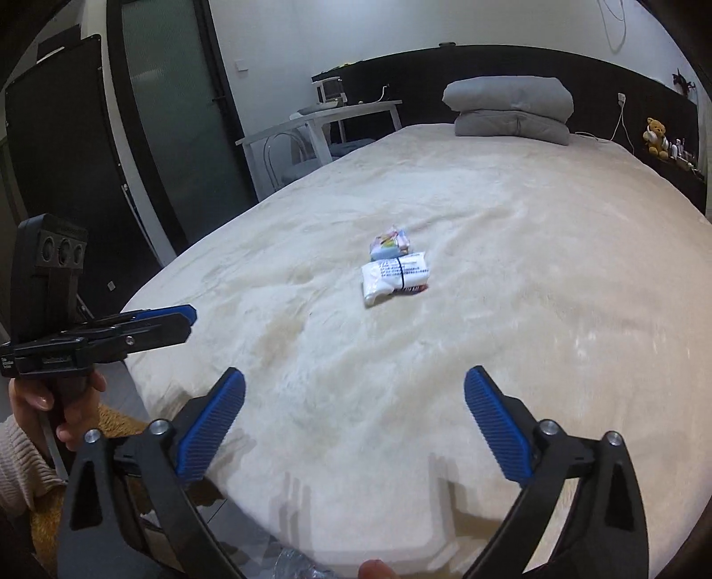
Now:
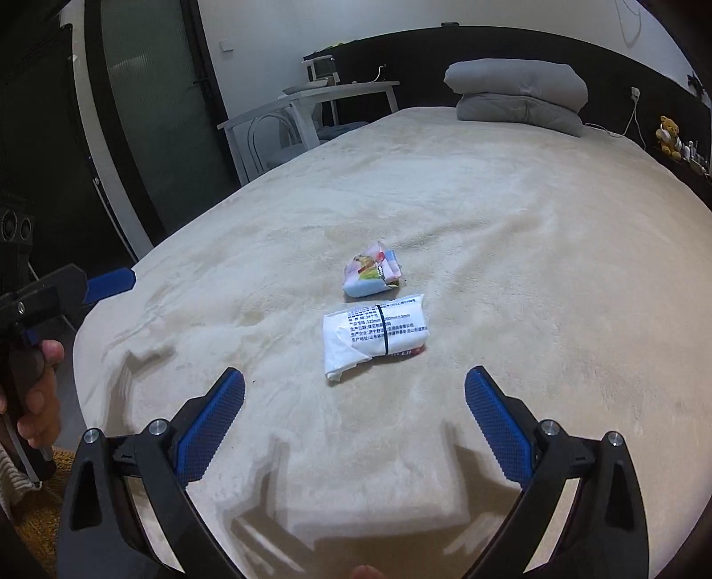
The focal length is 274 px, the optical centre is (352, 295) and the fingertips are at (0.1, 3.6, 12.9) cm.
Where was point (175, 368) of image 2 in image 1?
[244, 312]
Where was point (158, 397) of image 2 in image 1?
[228, 334]
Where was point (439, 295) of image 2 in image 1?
[436, 257]
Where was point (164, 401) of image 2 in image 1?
[236, 334]
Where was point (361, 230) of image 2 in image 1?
[379, 221]
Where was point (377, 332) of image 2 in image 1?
[397, 271]
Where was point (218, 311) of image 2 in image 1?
[276, 276]
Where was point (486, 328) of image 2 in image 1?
[468, 274]
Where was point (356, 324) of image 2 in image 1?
[383, 266]
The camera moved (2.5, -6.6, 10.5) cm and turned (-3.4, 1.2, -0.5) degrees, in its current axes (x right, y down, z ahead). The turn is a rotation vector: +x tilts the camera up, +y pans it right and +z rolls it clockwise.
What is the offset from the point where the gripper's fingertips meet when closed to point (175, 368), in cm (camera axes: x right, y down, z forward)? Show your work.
In image 1: (244, 312)
Lens distortion: too large to triangulate
Depth ≈ 20.9 cm
Right of the camera ≈ -16.4 cm
Down from the camera ≈ 6.7 cm
From the fingertips = (right, down, depth) - fingertips = (-16.4, 6.7, 20.9) - (0.1, 3.6, 12.9) = (-16.5, 3.1, 8.0) cm
Between the fingers? no
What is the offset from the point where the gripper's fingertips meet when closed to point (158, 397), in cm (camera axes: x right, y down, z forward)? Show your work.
In image 1: (228, 334)
Lens distortion: too large to triangulate
Depth ≈ 19.1 cm
Right of the camera ≈ -17.8 cm
Down from the camera ≈ 9.4 cm
From the fingertips = (right, down, depth) - fingertips = (-17.8, 9.4, 19.1) - (0.1, 3.6, 12.9) = (-17.9, 5.8, 6.2) cm
Between the fingers? no
